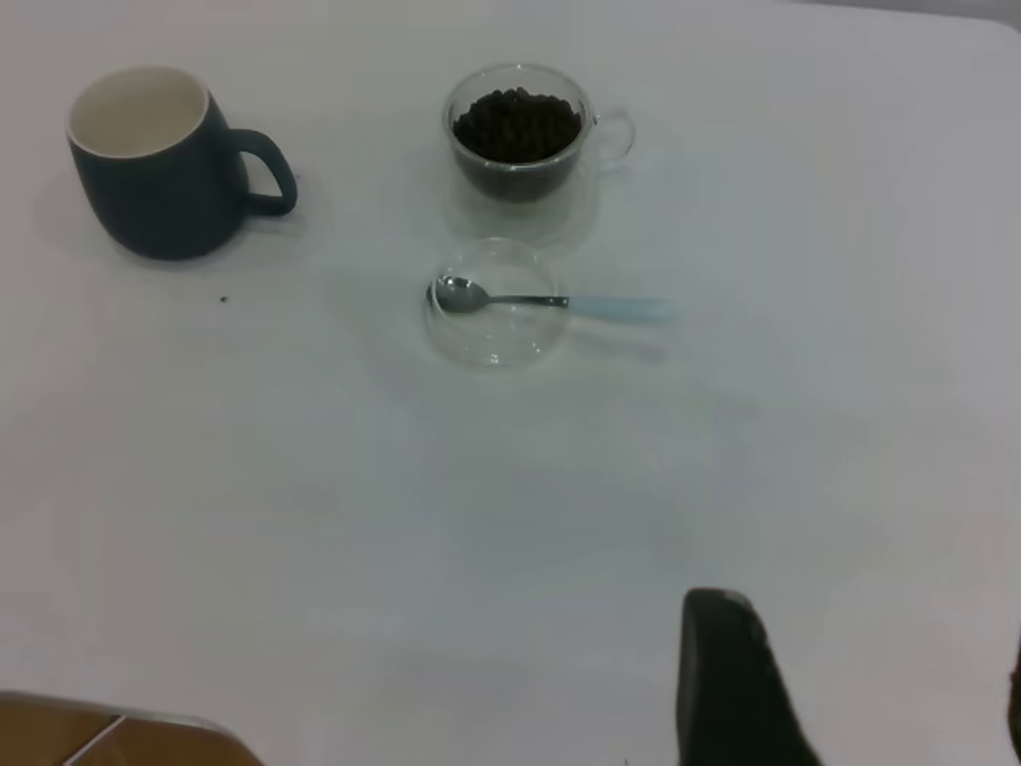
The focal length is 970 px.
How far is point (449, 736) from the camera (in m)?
0.441
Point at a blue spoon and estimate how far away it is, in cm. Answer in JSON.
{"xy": [527, 300], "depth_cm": 56.7}
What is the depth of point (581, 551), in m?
0.487
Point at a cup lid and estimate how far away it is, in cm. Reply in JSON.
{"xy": [495, 326], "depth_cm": 55.8}
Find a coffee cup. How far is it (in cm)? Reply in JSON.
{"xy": [514, 136], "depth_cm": 55.6}
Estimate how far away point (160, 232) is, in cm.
56.9
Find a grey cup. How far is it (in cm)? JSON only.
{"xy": [152, 168], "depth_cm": 53.2}
